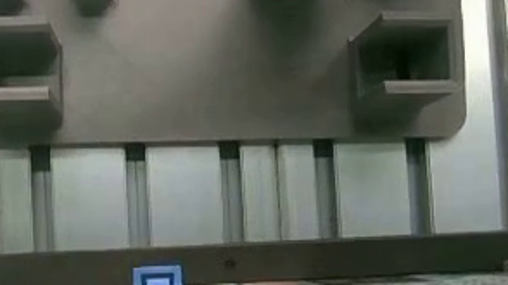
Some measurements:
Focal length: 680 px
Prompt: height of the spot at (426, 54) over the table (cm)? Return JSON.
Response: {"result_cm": 3}

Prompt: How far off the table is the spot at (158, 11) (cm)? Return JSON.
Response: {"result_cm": 0}

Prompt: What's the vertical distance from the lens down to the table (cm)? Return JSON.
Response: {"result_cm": 28}

